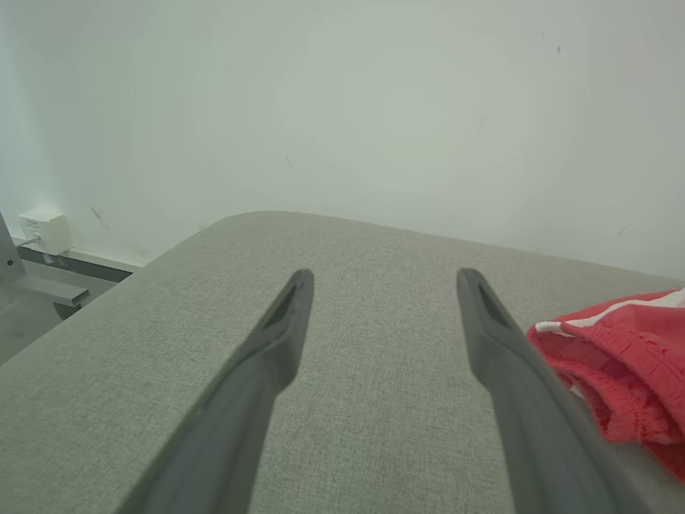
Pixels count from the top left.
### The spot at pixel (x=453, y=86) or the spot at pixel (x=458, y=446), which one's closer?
The spot at pixel (x=458, y=446)

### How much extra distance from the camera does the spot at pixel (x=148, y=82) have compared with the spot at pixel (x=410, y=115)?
Approximately 4.3 inches

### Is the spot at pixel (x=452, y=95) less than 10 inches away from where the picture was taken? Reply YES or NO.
NO

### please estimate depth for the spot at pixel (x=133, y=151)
Approximately 29.5 inches

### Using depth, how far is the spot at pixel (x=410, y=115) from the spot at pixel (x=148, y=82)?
Approximately 18.9 inches

